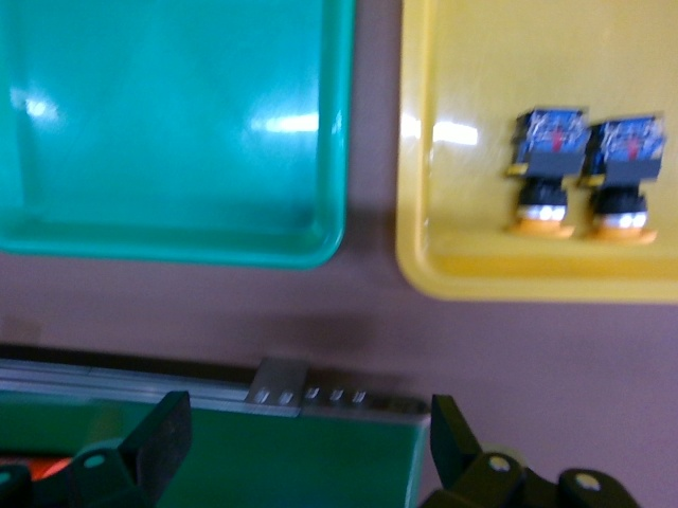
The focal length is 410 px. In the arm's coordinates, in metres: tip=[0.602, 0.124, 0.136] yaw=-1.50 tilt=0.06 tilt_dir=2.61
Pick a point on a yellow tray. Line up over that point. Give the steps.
Yellow tray: at (485, 60)
Spot straight below the gripper: (331, 304)
Offset right in the picture ≈ 0.103 m
Offset up in the picture ≈ 0.165 m
Picture right, in the arm's axes = (cos(yaw), sin(yaw)) = (cos(-1.50), sin(-1.50)) = (0.071, -0.997)
Picture up, in the arm's axes = (-sin(yaw), cos(yaw)) = (0.997, 0.071)
Move = offset right * picture right + offset up * picture up = 0.103 * (0.071, -0.997) + 0.165 * (0.997, 0.071) = (0.172, -0.091) m
New position = tip + move = (0.602, 0.124) + (0.172, -0.091) = (0.774, 0.033) m
Length of the move = sqrt(0.172^2 + (-0.091)^2) = 0.195 m
Lined up already (within 0.02 m)? 0.195 >= 0.02, so no
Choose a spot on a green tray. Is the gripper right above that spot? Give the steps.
Green tray: at (175, 129)
Spot straight below the gripper: (331, 304)
Offset right in the picture ≈ -0.104 m
Offset up in the picture ≈ 0.126 m
Picture right, in the arm's axes = (cos(yaw), sin(yaw)) = (cos(-1.50), sin(-1.50)) = (0.071, -0.997)
Picture up, in the arm's axes = (-sin(yaw), cos(yaw)) = (0.997, 0.071)
Move = offset right * picture right + offset up * picture up = -0.104 * (0.071, -0.997) + 0.126 * (0.997, 0.071) = (0.118, 0.113) m
New position = tip + move = (0.602, 0.124) + (0.118, 0.113) = (0.720, 0.237) m
Length of the move = sqrt(0.118^2 + 0.113^2) = 0.163 m
Lined up (within 0.02 m)? 0.163 >= 0.02, so no
